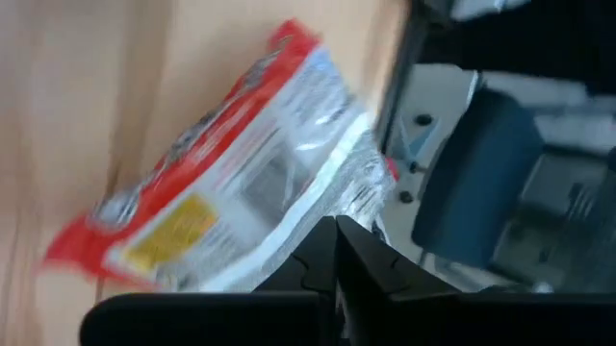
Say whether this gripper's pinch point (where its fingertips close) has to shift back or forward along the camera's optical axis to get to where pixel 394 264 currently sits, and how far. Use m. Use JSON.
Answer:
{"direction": "back", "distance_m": 0.040}

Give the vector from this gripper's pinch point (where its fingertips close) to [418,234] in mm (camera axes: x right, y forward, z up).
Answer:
(295, 768, -145)

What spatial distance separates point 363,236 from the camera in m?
0.087

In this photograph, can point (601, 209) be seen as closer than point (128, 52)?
No

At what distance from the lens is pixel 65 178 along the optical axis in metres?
0.120

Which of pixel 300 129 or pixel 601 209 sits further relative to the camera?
pixel 601 209

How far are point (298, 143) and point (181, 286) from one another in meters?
0.073

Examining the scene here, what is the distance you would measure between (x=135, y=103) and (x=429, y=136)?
50.80 inches

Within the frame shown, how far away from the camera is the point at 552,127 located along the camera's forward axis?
1.164 metres

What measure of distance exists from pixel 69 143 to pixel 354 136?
116 mm

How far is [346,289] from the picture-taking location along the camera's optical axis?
0.279 feet

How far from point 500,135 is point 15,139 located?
39.62 inches

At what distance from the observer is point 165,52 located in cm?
12.6

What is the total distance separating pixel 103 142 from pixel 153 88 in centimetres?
2.9

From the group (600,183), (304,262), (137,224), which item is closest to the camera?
(304,262)

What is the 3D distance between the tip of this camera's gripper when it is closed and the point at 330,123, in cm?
5.0

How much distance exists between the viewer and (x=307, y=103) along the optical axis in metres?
0.129

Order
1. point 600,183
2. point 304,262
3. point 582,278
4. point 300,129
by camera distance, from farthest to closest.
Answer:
point 600,183, point 582,278, point 300,129, point 304,262

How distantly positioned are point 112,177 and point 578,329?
147 mm

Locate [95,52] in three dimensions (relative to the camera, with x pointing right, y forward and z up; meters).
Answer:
(-0.079, 0.114, 0.046)

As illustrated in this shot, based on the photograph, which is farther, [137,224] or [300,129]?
[300,129]

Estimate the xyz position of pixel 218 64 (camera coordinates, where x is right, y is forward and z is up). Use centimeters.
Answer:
(-4.1, 13.9, 5.0)

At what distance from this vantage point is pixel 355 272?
77 millimetres

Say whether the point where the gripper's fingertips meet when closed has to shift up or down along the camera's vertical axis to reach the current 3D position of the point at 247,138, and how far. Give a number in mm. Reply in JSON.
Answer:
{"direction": "up", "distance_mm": 33}

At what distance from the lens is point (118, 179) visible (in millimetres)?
130

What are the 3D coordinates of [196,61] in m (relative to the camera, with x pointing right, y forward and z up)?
(-0.049, 0.134, 0.049)

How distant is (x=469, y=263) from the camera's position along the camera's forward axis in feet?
3.233
